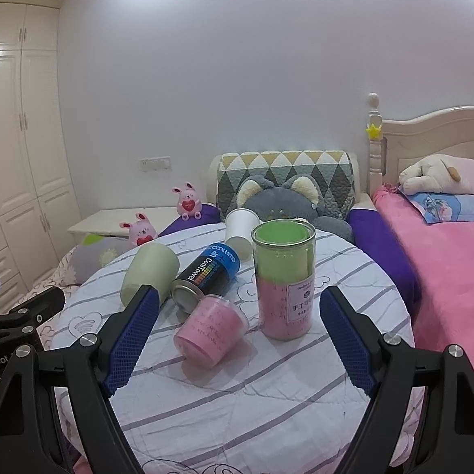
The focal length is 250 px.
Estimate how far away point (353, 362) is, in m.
0.07
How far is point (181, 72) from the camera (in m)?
1.22
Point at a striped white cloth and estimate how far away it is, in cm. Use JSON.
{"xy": [279, 407], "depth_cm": 18.9}
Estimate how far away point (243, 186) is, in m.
1.12
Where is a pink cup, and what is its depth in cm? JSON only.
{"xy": [216, 324], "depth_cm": 24.8}
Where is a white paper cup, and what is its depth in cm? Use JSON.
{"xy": [241, 221], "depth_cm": 48.2}
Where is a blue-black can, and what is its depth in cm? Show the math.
Position in the image: (212, 272)
Edges: (191, 263), (222, 295)
Size in pixels = sqrt((222 - 191)^2 + (295 - 263)^2) = 45 px
Actual size ≈ 6.3 cm
Depth = focal length * actual size / size in pixels = 250 * 6.3 / 45 = 35.0 cm
